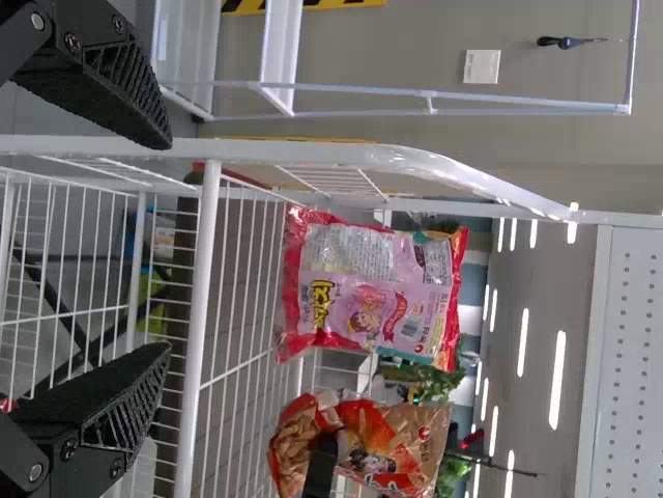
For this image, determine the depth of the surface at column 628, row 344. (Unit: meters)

That's 0.45 meters.

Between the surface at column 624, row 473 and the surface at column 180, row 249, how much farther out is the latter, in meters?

By about 0.16 meters.

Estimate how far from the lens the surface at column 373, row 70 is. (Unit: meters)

The depth is 1.58 meters.

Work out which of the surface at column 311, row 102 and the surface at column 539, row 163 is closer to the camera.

It looks like the surface at column 539, row 163 is nearer.

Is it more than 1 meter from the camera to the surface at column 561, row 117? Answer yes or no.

yes

